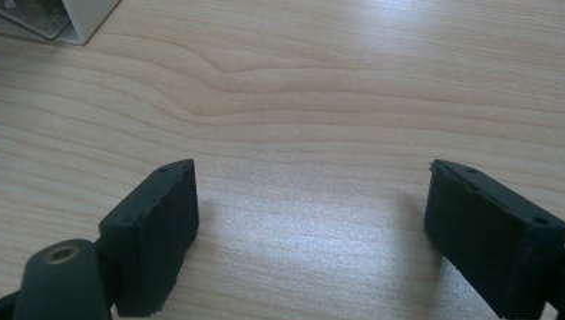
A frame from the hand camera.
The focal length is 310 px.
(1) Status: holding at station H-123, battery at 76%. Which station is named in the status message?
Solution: H-123
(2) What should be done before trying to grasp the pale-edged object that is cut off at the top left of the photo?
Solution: Move the camera so the whole object is in view, then choose a firm edge to grip.
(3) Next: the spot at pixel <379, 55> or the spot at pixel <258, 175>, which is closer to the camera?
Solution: spot at pixel <258, 175>
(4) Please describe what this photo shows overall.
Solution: Two dark gripper fingers reach in from the lower left and lower right over a light surface with a wood-grain pattern. The space between them is empty. Part of an object with a pale grey edge shows in the top left corner, and light reflects off the surface.
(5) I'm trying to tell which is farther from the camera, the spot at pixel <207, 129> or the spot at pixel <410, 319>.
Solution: spot at pixel <207, 129>
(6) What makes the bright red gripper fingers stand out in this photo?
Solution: The gripper fingers aren't red; they are black or very dark.
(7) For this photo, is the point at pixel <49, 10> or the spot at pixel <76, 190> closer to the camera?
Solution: spot at pixel <76, 190>
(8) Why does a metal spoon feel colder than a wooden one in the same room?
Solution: Metal conducts heat away from your hand faster than wood does.
